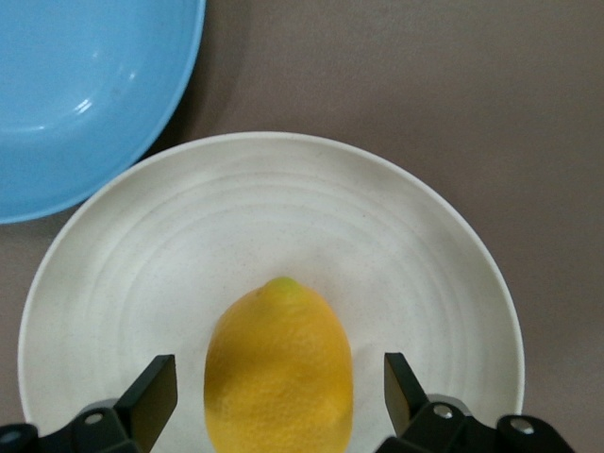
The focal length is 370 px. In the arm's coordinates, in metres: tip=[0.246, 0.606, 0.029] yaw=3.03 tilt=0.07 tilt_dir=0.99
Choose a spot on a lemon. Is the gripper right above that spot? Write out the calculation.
Lemon: pixel (280, 373)
Going straight down, the gripper lands at: (280, 360)
Error right in the image: about 0.003 m
Error up in the image: about 0.014 m (measured in the arm's xy plane; from this camera angle, the point appears below the landing spot)
Image right, in the arm's axes = (cos(yaw), sin(yaw)) = (cos(3.03), sin(3.03)) = (-0.994, 0.111)
Image up, in the arm's axes = (-sin(yaw), cos(yaw)) = (-0.111, -0.994)
Move = error right * image right + error up * image up = 0.003 * (-0.994, 0.111) + 0.014 * (-0.111, -0.994) = (-0.005, -0.014) m
Target = tip + move = (0.246, 0.606) + (-0.005, -0.014) = (0.241, 0.592) m
Length of the move = sqrt((-0.005)^2 + (-0.014)^2) = 0.015 m
Lined up (within 0.02 m)? 0.015 < 0.02, so yes
